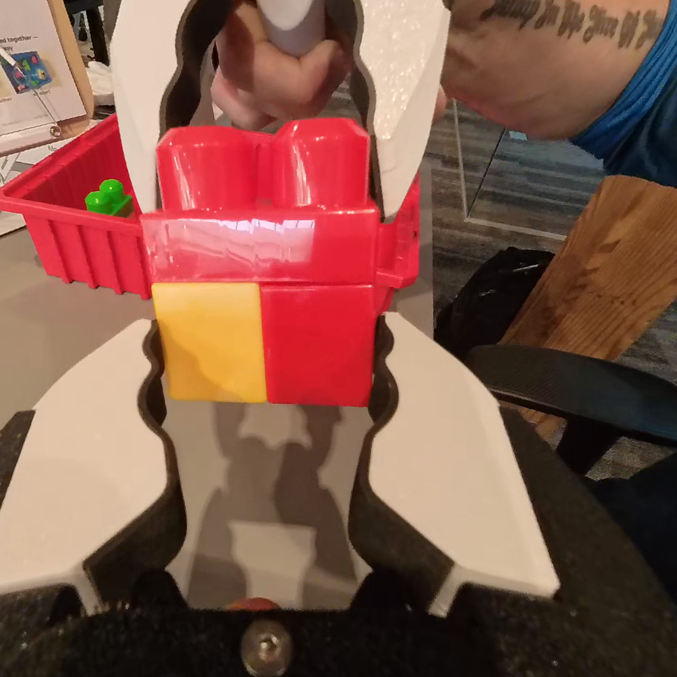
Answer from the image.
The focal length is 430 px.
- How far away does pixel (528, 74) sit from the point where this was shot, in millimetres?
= 305
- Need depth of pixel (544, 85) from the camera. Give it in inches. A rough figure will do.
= 12
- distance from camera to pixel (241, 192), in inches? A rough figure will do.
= 5
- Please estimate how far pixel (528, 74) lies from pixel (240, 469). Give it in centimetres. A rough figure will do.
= 34
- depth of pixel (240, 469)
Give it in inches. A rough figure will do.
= 13
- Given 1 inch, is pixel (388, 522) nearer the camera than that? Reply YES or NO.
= NO.
